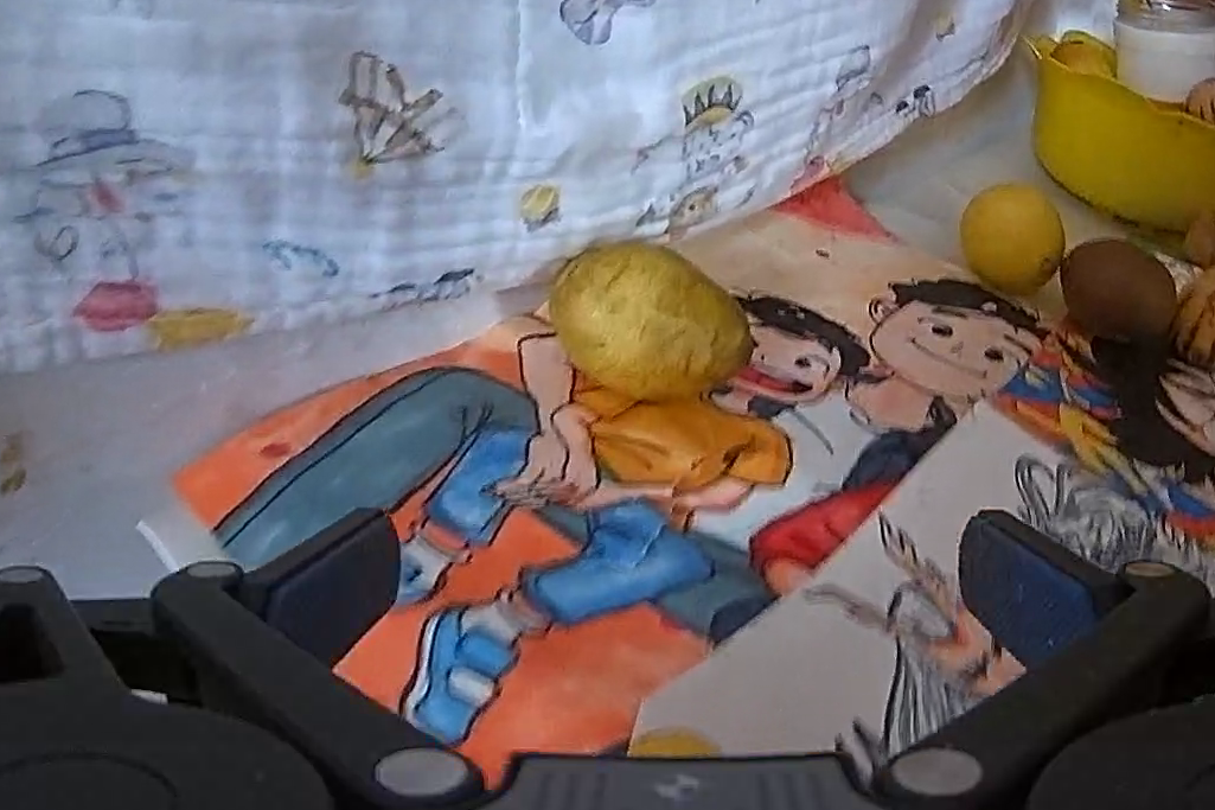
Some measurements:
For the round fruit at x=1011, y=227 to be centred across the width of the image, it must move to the left.
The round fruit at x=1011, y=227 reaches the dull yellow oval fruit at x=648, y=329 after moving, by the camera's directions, 17.6 cm to the left, 4.7 cm down and 12.9 cm back.
